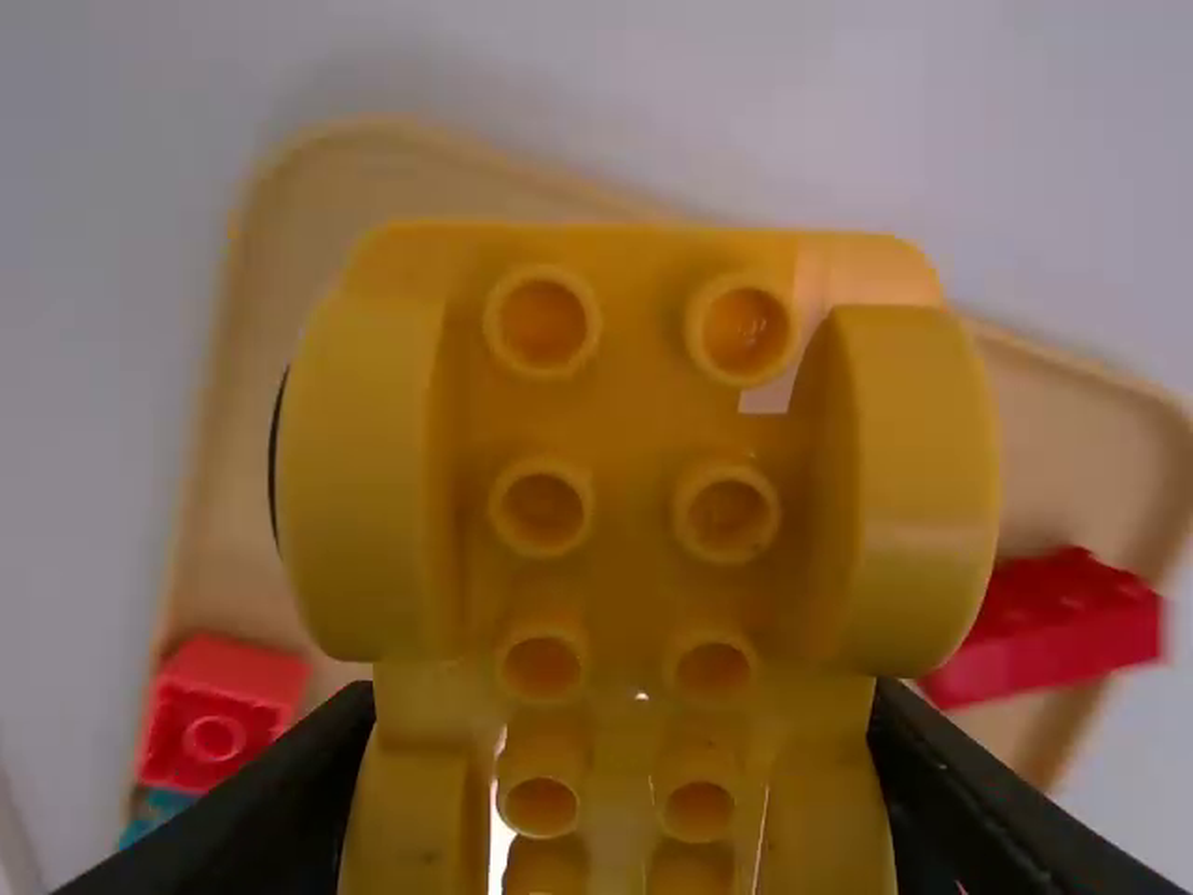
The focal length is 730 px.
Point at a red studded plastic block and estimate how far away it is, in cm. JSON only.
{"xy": [1067, 619], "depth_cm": 18.8}
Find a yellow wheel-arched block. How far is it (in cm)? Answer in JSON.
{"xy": [897, 502], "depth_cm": 5.6}
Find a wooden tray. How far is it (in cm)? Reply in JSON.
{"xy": [1083, 427], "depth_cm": 20.4}
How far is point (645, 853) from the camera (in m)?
0.078
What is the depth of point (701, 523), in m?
0.064
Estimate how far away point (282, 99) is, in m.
0.165
